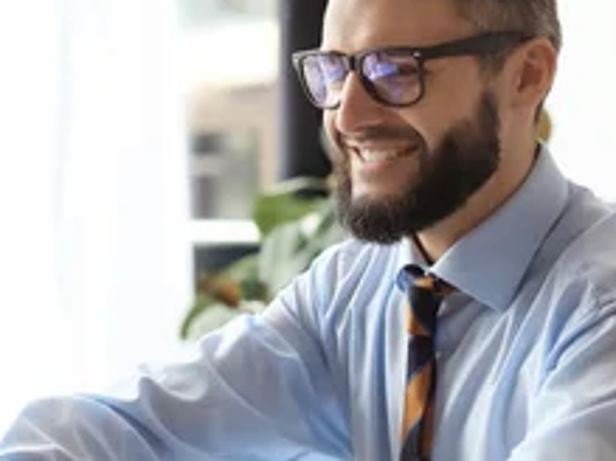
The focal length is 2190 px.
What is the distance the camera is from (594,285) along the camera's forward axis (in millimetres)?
1806

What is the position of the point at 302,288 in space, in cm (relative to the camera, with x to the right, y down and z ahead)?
(-1, 6, 218)

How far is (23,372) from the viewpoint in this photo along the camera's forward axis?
4.08m

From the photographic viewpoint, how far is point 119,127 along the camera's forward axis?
4.19 metres

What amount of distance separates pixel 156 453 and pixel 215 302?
6.84ft

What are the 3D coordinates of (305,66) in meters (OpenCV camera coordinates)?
(0.00, -0.15, 1.99)

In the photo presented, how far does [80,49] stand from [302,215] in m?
0.53

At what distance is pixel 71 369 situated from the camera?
415cm

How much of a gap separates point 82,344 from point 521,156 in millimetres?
2260

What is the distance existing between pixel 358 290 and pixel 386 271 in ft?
0.11

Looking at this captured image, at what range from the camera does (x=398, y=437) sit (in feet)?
6.70

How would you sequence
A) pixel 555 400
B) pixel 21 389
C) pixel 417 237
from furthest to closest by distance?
pixel 21 389 → pixel 417 237 → pixel 555 400

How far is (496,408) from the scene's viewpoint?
6.20 ft

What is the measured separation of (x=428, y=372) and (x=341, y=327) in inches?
7.7

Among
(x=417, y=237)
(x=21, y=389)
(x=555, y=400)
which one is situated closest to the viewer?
(x=555, y=400)

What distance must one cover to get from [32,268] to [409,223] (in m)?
2.22

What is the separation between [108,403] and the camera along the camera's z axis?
80.2 inches

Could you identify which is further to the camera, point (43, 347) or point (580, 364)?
point (43, 347)

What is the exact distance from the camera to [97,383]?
13.5ft

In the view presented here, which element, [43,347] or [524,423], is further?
[43,347]

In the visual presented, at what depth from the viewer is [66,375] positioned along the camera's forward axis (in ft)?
13.6

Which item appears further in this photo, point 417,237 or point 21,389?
point 21,389

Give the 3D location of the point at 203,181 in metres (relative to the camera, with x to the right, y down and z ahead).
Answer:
(-0.22, -0.11, 4.68)
